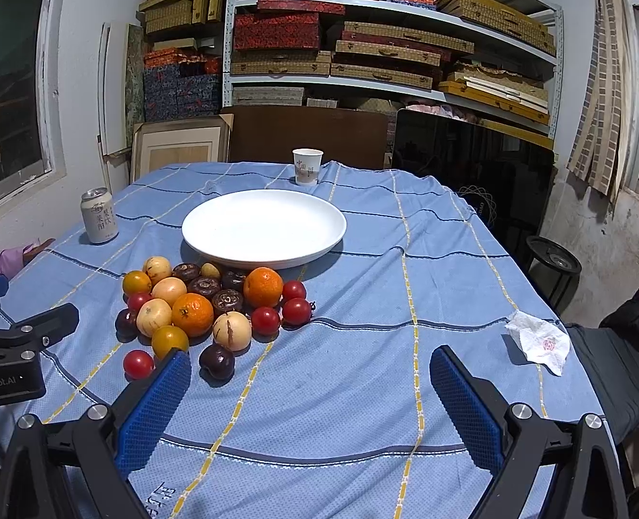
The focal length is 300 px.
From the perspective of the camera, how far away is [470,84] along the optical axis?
119.4 centimetres

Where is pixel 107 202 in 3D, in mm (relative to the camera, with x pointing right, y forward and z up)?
(-368, 414, 102)

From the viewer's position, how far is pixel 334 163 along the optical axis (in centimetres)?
85.6

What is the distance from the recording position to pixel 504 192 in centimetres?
138.9

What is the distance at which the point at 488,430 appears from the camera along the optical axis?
0.061 metres

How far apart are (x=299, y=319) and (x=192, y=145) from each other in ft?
4.921

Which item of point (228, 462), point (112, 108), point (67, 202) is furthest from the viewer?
point (112, 108)

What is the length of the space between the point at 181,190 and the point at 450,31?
166.3 centimetres

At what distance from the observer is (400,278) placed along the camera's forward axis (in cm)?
40.4

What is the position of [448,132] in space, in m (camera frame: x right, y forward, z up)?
(0.650, 1.292, 0.638)

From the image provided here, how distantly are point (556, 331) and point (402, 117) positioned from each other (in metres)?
1.296

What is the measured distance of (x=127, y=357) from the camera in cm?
22.4

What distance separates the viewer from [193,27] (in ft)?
4.183

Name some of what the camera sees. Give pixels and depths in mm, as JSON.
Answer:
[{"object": "dark plum", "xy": [216, 361], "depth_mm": 237}]

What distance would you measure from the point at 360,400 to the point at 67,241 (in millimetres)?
574

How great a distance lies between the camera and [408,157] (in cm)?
138.4

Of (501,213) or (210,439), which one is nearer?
(210,439)

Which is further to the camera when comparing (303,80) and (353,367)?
(303,80)
